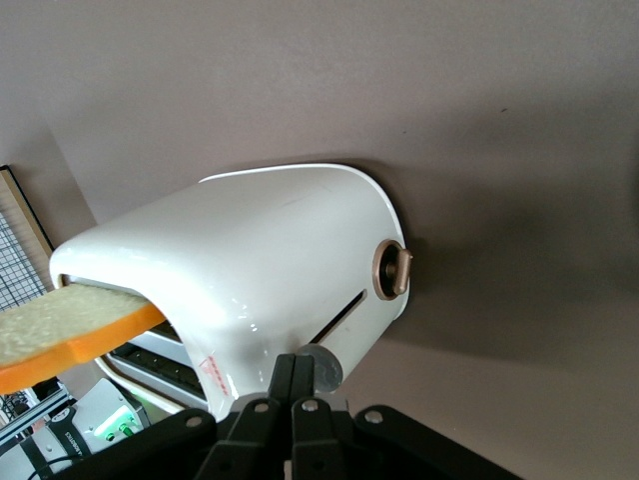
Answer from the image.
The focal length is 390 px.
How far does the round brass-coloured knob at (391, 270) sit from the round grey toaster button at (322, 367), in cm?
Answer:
9.9
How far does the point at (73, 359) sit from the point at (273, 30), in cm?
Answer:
24.5
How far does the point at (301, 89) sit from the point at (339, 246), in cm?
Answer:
13.5
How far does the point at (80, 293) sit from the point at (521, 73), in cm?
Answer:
29.3
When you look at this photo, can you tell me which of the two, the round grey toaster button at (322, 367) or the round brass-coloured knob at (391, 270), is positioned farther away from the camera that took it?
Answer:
round brass-coloured knob
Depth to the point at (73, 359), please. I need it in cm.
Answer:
19.2
